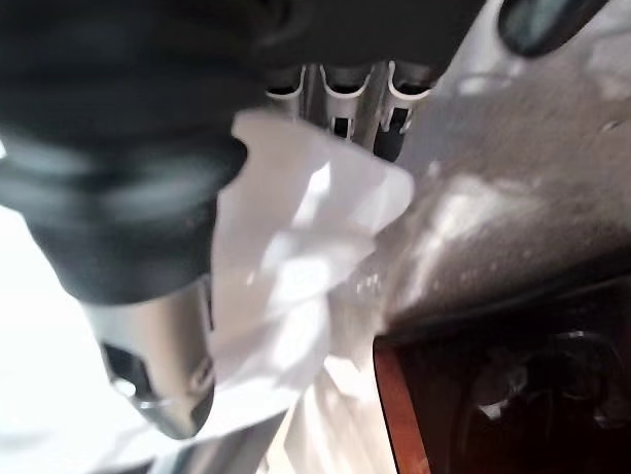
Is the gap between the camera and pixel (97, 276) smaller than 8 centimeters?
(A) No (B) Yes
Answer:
B
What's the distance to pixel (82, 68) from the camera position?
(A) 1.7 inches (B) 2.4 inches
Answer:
A
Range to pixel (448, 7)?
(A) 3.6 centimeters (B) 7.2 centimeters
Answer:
B
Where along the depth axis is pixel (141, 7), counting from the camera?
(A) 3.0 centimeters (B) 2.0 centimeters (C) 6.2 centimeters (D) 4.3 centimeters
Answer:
D
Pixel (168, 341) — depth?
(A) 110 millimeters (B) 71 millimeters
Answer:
B
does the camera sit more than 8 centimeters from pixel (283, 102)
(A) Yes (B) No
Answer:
A
